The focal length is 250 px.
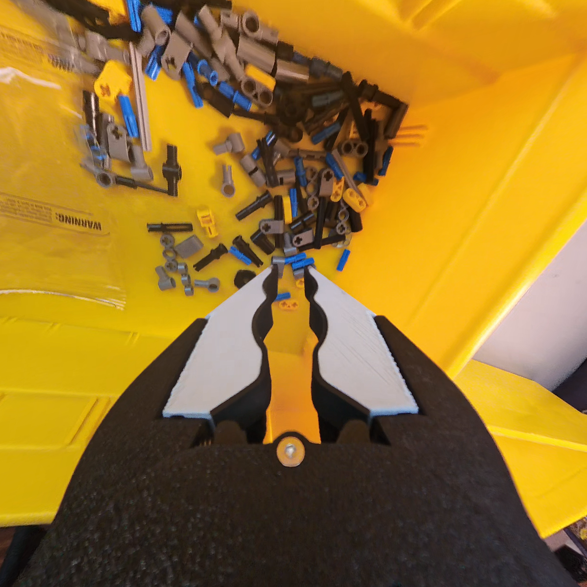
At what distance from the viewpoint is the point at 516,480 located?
0.932ft

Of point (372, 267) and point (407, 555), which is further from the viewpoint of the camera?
point (372, 267)

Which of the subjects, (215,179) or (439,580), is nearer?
(439,580)

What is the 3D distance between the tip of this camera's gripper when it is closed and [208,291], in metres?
0.063

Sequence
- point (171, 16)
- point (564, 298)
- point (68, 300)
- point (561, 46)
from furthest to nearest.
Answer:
point (564, 298) > point (68, 300) > point (171, 16) > point (561, 46)

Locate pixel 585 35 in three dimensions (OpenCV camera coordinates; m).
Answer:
(0.081, -0.071, 0.068)

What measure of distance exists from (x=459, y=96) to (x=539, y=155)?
52 mm

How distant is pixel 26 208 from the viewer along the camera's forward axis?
120 mm

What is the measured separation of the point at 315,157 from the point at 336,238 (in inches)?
1.89

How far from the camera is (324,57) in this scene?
0.114 metres

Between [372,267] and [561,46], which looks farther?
[372,267]

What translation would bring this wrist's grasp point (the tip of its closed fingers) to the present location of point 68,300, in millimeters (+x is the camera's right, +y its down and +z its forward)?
(-143, 19, 4)

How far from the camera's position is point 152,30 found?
99 mm

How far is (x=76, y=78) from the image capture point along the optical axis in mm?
106

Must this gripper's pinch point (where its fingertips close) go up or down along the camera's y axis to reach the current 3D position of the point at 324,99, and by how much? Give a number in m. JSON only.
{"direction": "up", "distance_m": 0.082}

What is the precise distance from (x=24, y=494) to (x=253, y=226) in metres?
0.159

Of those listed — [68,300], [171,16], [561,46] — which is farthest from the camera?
[68,300]

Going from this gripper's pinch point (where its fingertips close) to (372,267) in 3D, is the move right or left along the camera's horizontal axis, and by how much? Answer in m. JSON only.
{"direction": "right", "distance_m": 0.048}

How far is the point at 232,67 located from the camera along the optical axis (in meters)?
0.108

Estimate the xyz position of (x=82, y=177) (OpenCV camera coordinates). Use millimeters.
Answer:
(-106, -59, 124)

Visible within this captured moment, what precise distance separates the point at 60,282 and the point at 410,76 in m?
0.214

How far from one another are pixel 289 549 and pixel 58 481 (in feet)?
0.419

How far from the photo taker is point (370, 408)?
2.52 inches

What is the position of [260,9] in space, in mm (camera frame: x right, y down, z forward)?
(-13, -112, 97)

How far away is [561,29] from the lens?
0.069 metres

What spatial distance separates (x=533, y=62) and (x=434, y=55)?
0.031m

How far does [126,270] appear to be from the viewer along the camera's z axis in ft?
0.499
